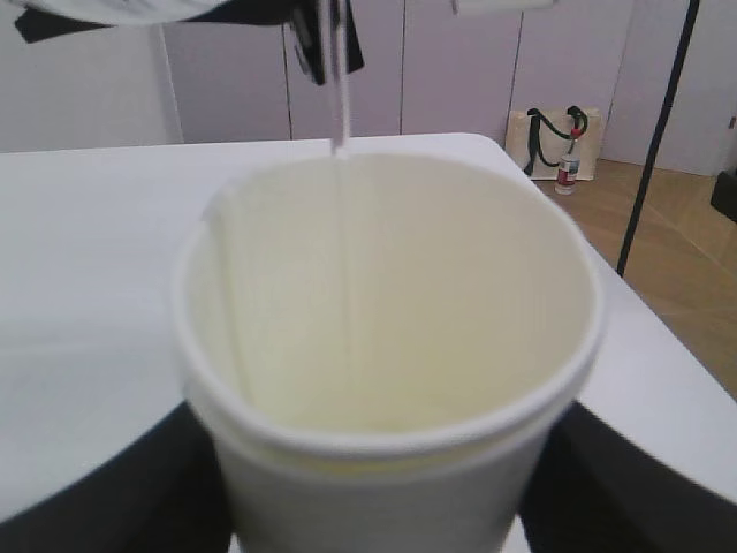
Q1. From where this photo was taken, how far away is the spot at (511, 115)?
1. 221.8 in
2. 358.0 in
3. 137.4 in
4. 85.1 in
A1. 4. 85.1 in

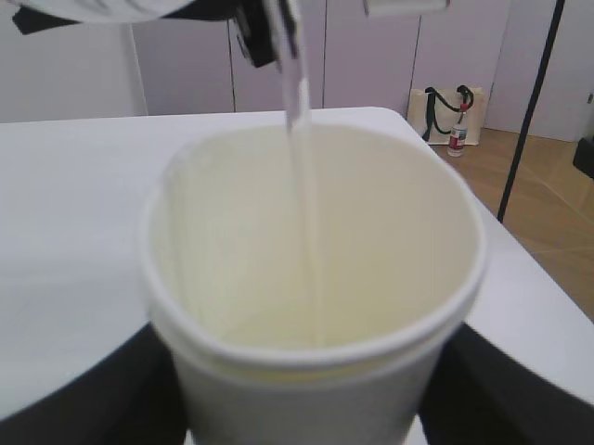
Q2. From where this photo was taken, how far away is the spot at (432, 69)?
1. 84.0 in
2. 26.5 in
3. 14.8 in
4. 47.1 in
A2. 1. 84.0 in

